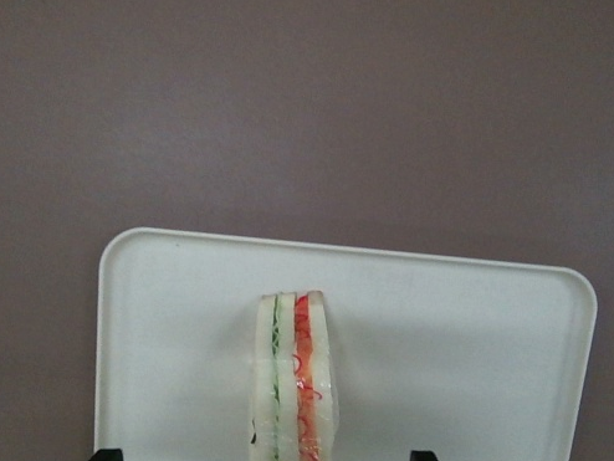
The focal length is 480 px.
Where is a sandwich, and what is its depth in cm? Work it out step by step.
Pixel: (293, 393)
Opposite edges: (251, 397), (336, 397)
Size in the image = 336 − 251 = 85 px
Physical size ≈ 5.5 cm
Depth = focal length × physical size / size in the image = 480 × 5.5 / 85 = 31.1 cm
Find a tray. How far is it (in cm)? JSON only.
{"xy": [464, 370], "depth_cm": 37.8}
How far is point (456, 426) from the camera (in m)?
0.385
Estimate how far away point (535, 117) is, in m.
0.351
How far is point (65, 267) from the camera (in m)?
0.355
